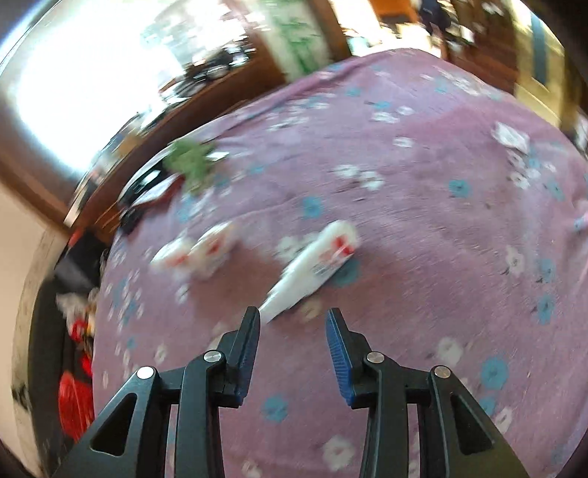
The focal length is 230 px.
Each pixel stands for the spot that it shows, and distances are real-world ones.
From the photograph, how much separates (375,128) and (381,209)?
133 mm

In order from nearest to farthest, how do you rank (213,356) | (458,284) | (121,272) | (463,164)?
(213,356) < (458,284) < (463,164) < (121,272)

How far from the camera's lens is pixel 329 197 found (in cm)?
22.7

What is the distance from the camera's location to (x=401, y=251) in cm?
16.6

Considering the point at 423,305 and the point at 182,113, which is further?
the point at 182,113

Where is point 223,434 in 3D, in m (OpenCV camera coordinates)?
(-0.061, 0.169, 0.137)

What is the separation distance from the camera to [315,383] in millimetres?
140

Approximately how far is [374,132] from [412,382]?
274mm

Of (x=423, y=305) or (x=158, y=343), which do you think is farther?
(x=158, y=343)

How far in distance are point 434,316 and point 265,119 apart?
41.4 cm

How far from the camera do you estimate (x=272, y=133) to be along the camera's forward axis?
0.35 metres

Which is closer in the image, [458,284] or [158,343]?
[458,284]

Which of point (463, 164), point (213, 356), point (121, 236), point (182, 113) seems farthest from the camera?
point (182, 113)

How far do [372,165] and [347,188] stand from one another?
1.65 inches

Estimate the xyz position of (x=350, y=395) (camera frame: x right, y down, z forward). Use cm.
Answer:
(2.0, 5.4, 6.3)

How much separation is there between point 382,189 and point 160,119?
2.478ft

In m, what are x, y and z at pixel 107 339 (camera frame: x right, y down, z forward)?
(-0.326, 0.169, 0.268)

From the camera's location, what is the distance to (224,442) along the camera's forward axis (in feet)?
0.43

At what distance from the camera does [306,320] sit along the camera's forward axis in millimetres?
170

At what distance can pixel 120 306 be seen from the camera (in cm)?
29.3

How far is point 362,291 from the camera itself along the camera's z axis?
0.538 feet

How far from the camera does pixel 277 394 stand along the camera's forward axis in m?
0.14

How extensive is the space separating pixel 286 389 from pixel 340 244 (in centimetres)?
11.8
